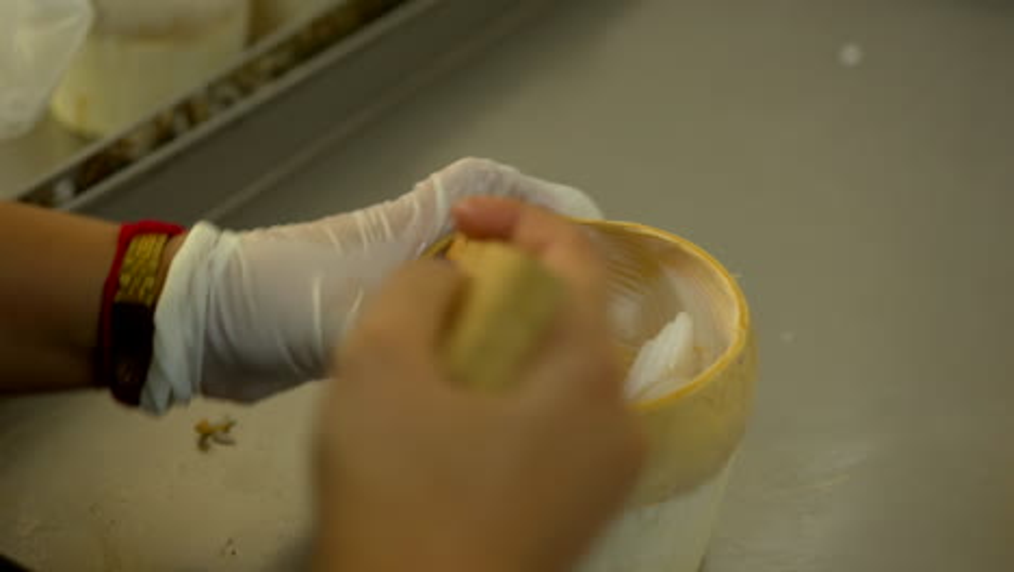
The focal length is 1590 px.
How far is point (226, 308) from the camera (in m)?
0.549
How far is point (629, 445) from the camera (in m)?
0.403
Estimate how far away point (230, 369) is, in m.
0.569
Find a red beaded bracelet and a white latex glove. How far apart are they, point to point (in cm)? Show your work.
Red beaded bracelet: pixel (131, 308), depth ≈ 55.3 cm
White latex glove: pixel (302, 284), depth ≈ 55.4 cm
Difference in the image plane ≈ 6.0 cm
Depth difference = 55.4 − 55.3 = 0.1 cm
Total distance = √(difference in the image plane² + depth difference²) = √(6.0² + 0.1²) = 6.0 cm
